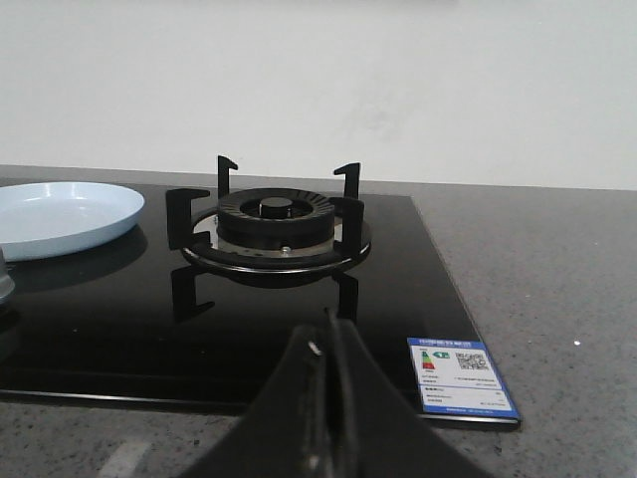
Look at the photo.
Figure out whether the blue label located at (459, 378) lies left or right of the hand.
right
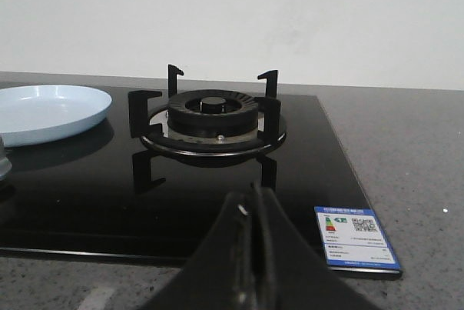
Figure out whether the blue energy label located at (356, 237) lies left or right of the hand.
right
